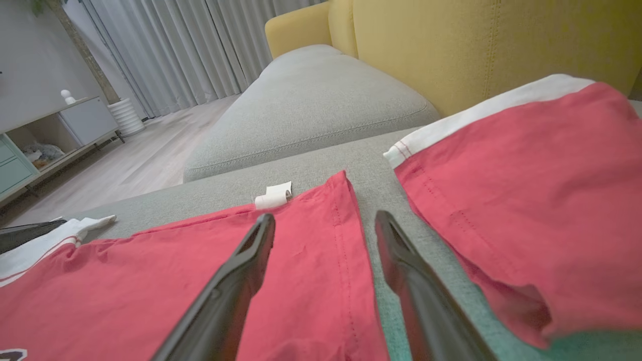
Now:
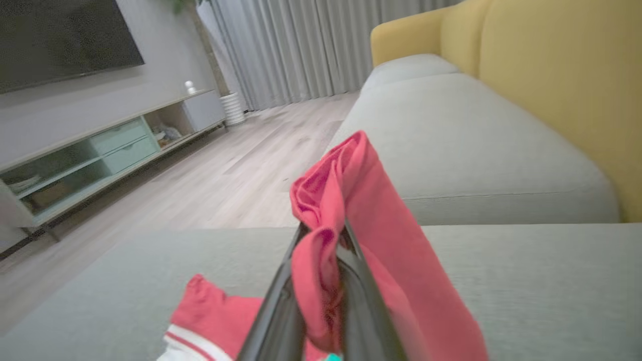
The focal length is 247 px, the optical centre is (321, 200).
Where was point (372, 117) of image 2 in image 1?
[257, 93]
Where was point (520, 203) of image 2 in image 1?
[365, 134]
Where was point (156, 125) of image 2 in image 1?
[28, 144]
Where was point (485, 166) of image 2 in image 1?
[338, 110]
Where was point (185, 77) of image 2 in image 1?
[59, 85]
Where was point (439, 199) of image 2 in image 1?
[301, 143]
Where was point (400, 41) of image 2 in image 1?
[294, 34]
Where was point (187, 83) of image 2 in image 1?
[63, 92]
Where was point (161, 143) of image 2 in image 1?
[38, 164]
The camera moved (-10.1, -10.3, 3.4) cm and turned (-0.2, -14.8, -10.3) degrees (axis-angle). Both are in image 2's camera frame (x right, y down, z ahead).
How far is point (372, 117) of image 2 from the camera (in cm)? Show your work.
Match in image 1: (257, 93)
Lens distortion: small
With the camera's turn undone = (257, 93) rotated by (0.2, 14.8, 10.3) degrees = (341, 91)
Disparity in x = 341 − 372 = -31 px
Pixels from centre = 341 − 321 = 20 px
Depth = (focal length × move right − pixels from centre × move ahead) ÷ disparity = (247 × (-10.1) − 20 × 3.4) ÷ (-31) = (-2494.7 − 68) ÷ (-31) = -2562.7 ÷ (-31) = 82.7 cm
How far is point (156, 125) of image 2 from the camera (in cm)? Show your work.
Match in image 1: (28, 144)
Lens distortion: too large to triangulate
Depth ≈ 237.8 cm
